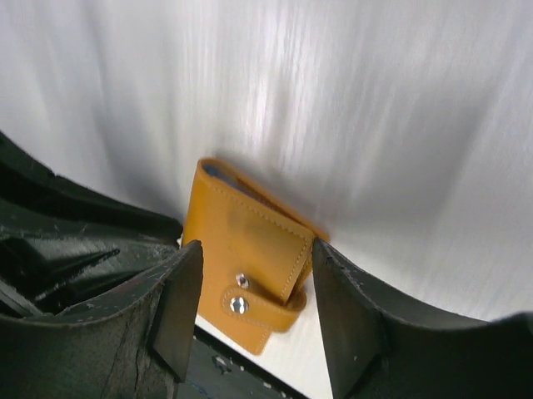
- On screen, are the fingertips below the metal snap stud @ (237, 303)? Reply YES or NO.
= NO.
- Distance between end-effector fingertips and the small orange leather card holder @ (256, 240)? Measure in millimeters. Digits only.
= 10
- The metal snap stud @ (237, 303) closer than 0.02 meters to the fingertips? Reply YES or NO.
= NO.
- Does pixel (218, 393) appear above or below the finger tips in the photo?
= Below.
